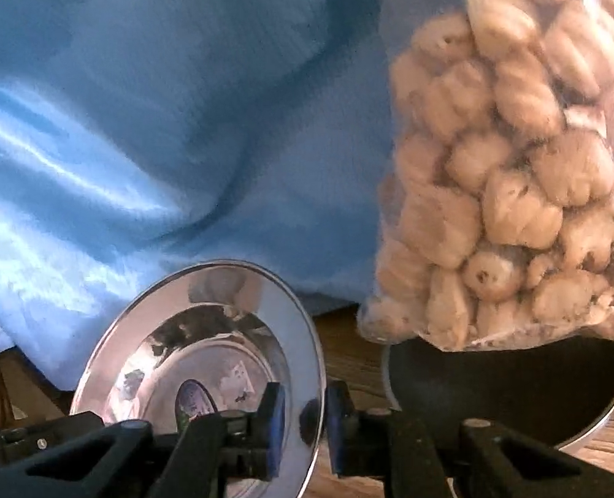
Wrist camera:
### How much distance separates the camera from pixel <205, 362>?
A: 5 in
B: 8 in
B: 8 in

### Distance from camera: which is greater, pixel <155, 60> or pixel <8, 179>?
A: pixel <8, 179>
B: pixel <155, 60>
A: pixel <8, 179>

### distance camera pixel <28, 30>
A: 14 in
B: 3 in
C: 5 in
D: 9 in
D: 9 in

